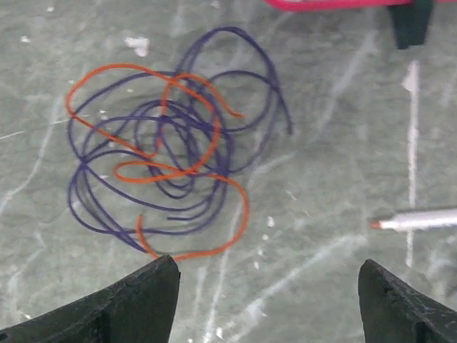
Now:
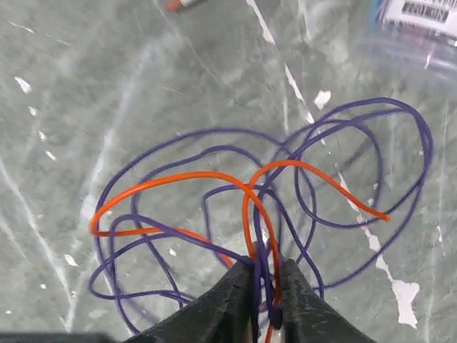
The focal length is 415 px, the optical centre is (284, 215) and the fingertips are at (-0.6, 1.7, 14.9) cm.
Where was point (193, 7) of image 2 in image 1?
[382, 230]
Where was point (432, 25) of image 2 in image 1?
out of view
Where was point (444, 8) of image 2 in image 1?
out of view
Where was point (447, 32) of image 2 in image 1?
out of view
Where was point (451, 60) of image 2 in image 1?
out of view
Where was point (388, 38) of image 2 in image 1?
out of view
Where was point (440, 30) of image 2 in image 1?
out of view
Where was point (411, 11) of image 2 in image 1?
out of view
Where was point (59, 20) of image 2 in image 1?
[311, 201]
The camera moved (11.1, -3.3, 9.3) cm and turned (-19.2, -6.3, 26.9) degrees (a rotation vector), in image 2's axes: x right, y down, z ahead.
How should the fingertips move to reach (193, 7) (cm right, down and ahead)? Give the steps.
Same point in image 1: (382, 230)
Lens distortion: small
Corrected for the turn = (382, 230) rotated by (19.2, 6.3, -26.9) degrees = (400, 27)
Disparity in x = 400 - 193 = 207 px
Pixels from centre = 400 - 284 = 116 px
Depth = (focal length · move right - pixels from centre · move ahead) / disparity = (415 · 11.1 - 116 · 9.3) / 207 = (4606.5 - 1078.8) / 207 = 3527.7 / 207 = 17.0 cm
Right of the camera = (x - centre x) · depth / focal length = (193 - 284) · 17.0 / 415 = -3.7 cm
Down from the camera = (y - centre y) · depth / focal length = (7 - 215) · 17.0 / 415 = -8.5 cm
Offset = (right, down, depth) - fingertips = (-3.7, -8.5, 17.0) - (-0.6, 1.7, 14.9) = (-3.1, -10.2, 2.1) cm
Between the fingers? no
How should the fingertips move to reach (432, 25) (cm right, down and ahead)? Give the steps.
Same point in image 1: out of view, so can't triangulate
Depth ≈ 13.8 cm
Right of the camera = (x - centre x) · depth / focal length = (432 - 284) · 13.8 / 415 = 4.9 cm
Down from the camera = (y - centre y) · depth / focal length = (25 - 215) · 13.8 / 415 = -6.3 cm
Offset = (right, down, depth) - fingertips = (4.9, -6.3, 13.8) - (-0.6, 1.7, 14.9) = (5.5, -8.0, -1.1) cm
Between the fingers? no
